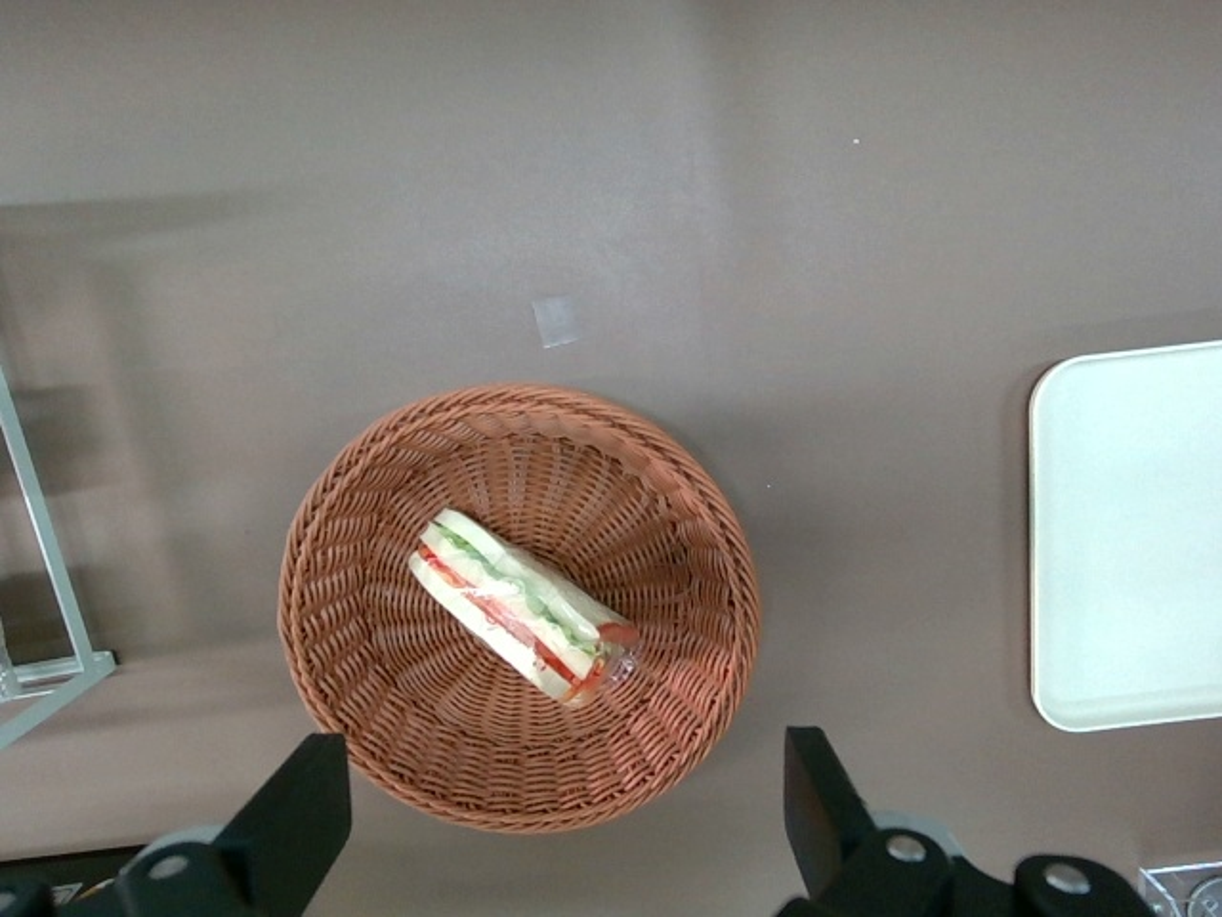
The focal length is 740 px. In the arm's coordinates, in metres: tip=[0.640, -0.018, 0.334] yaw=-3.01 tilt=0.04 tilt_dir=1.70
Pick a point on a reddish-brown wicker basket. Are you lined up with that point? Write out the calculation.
Reddish-brown wicker basket: at (373, 545)
Where the gripper would land: (594, 450)
Gap right in the image ≈ -0.148 m
Gap up in the image ≈ -0.063 m
Image right, in the arm's axes = (cos(yaw), sin(yaw)) = (cos(-3.01), sin(-3.01)) = (-0.991, -0.131)
Image up, in the arm's axes = (-sin(yaw), cos(yaw)) = (0.131, -0.991)
Move = gap right * image right + gap up * image up = -0.148 * (-0.991, -0.131) + (-0.063) * (0.131, -0.991) = (0.138, 0.082) m
Goal = tip + move = (0.640, -0.018) + (0.138, 0.082) = (0.778, 0.064) m
Distance to move = sqrt(0.138^2 + 0.082^2) = 0.161 m
Lined up (within 0.02 m)? 0.161 >= 0.02, so no
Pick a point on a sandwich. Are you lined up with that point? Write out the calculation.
Sandwich: at (520, 604)
Where the gripper would land: (594, 450)
Gap right in the image ≈ -0.041 m
Gap up in the image ≈ -0.070 m
Image right, in the arm's axes = (cos(yaw), sin(yaw)) = (cos(-3.01), sin(-3.01)) = (-0.991, -0.131)
Image up, in the arm's axes = (-sin(yaw), cos(yaw)) = (0.131, -0.991)
Move = gap right * image right + gap up * image up = -0.041 * (-0.991, -0.131) + (-0.070) * (0.131, -0.991) = (0.031, 0.075) m
Goal = tip + move = (0.640, -0.018) + (0.031, 0.075) = (0.671, 0.057) m
Distance to move = sqrt(0.031^2 + 0.075^2) = 0.081 m
Lined up (within 0.02 m)? 0.081 >= 0.02, so no
